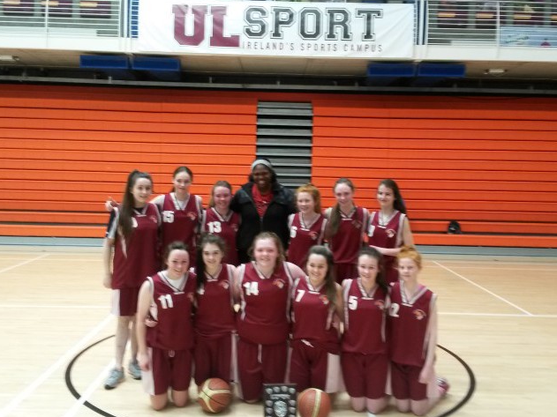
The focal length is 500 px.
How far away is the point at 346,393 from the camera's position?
12.0 ft

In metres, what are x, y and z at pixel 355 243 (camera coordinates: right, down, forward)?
(0.66, 0.30, 4.28)

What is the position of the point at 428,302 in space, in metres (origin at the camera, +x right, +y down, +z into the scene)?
(1.00, 0.63, 3.31)

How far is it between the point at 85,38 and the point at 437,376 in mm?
8928

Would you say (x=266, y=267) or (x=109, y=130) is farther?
(x=109, y=130)

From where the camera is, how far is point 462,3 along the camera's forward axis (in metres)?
10.5

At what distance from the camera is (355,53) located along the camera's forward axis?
963 centimetres

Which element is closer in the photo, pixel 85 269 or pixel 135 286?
pixel 135 286

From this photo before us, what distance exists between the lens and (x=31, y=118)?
11.2 metres

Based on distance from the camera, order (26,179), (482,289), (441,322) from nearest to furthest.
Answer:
(441,322)
(482,289)
(26,179)

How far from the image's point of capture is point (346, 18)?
9.67m

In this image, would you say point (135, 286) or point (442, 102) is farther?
point (442, 102)

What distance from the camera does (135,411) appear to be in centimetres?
331

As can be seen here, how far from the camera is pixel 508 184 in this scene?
11.2 metres

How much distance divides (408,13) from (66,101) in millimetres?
7537

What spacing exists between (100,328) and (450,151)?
28.6 ft

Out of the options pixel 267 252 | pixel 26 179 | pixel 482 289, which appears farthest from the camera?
pixel 26 179

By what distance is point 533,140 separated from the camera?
11.2m

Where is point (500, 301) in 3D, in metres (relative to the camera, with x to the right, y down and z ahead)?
(2.96, 1.24, 6.63)

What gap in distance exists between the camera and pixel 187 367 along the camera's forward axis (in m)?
3.38

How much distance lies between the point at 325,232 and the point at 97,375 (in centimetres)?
214

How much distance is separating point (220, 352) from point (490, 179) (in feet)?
31.0

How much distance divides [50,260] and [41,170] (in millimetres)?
3082
